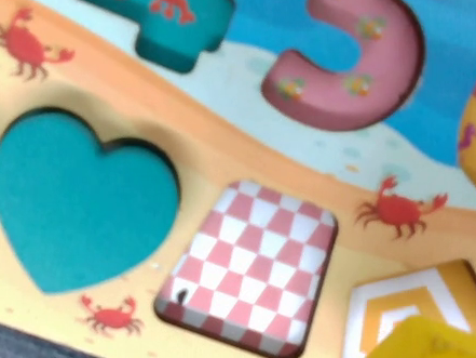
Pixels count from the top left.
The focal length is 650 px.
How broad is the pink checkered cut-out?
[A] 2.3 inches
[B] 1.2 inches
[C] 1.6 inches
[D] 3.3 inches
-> B
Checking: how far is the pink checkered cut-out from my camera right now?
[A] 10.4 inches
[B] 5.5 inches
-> B
